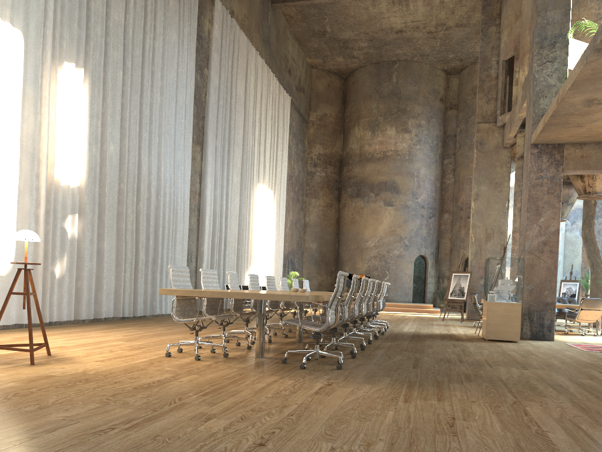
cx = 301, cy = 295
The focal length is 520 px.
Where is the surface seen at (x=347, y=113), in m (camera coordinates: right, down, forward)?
(2.31, -9.11, 25.88)

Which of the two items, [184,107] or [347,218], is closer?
[184,107]

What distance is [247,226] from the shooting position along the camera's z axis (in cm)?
1712

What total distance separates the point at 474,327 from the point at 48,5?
37.1ft

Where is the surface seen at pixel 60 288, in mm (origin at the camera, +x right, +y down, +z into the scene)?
(-4057, -123, 8727)

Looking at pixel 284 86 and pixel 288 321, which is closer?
pixel 288 321

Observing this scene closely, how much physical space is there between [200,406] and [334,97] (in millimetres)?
24854

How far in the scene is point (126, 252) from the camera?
414 inches

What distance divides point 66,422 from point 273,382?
1.89 m

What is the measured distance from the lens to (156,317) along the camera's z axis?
1193 centimetres

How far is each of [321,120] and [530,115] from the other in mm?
16380

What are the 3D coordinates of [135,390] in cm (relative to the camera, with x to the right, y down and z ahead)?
(-126, 72, 392)

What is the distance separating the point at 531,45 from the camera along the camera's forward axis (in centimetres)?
1064

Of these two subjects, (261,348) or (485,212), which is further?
(485,212)

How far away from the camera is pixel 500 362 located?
6543 millimetres

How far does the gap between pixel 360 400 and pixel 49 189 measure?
681cm

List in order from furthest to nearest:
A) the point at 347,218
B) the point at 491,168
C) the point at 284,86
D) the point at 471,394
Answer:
the point at 347,218, the point at 284,86, the point at 491,168, the point at 471,394

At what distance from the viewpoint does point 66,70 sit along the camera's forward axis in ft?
28.4

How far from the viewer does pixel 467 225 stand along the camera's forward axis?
24.0 m

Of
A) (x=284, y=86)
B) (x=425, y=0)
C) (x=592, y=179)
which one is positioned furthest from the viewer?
(x=284, y=86)

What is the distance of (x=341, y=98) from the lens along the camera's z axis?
2622 cm

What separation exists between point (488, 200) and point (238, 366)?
14023 mm

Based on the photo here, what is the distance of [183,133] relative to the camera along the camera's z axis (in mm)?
12722
